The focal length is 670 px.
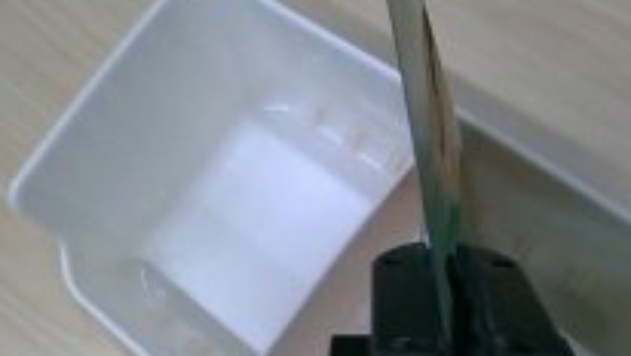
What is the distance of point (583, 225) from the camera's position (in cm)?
22.7

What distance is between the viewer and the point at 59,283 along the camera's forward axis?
35.1cm

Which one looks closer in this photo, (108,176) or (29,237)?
(108,176)

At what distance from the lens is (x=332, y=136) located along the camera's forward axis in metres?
0.33

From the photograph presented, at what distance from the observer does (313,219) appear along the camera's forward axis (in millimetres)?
324

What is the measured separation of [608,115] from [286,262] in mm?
167

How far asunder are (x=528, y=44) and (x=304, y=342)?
7.17 inches

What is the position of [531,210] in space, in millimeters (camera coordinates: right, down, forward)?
(83, 12, 248)

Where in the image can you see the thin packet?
(421, 78)

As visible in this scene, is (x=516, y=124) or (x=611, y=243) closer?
(x=611, y=243)

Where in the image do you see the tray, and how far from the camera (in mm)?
(105, 296), 299 mm

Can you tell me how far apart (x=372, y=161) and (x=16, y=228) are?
19.5cm

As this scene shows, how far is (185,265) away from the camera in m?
0.33

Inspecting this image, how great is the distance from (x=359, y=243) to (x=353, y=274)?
0.02 m

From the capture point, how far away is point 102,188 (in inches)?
11.74

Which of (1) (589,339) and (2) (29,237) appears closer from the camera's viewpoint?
(1) (589,339)

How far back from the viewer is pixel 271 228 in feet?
1.07

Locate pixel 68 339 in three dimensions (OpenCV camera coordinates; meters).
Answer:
(-0.123, 0.081, 0.339)

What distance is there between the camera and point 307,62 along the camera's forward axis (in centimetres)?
29.1
